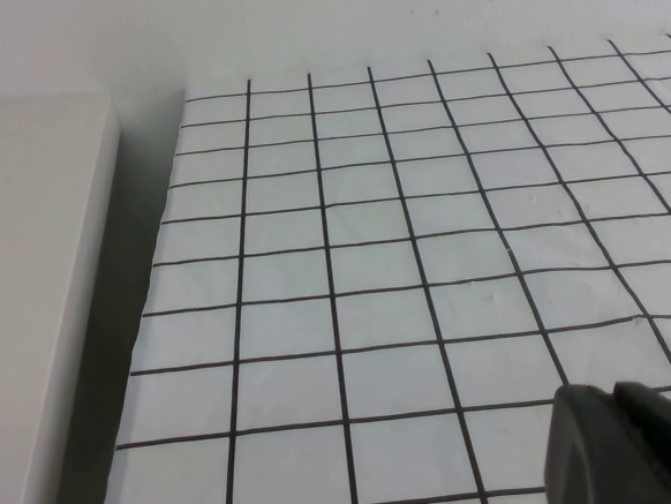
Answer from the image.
Estimate the camera's range to the worktop seen at (369, 321). Tell me briefly.

The worktop seen at (369, 321) sits 356 mm from the camera.

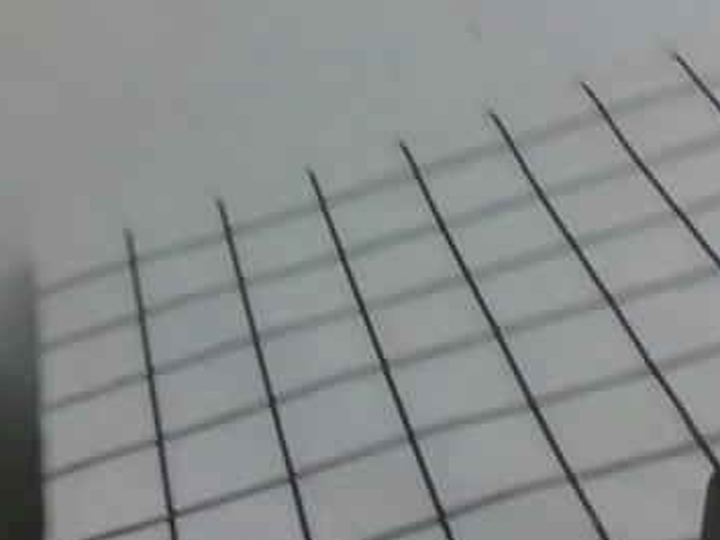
Estimate the camera's range to the surface at (333, 143). Tell me briefly.

The surface at (333, 143) sits 621 mm from the camera.

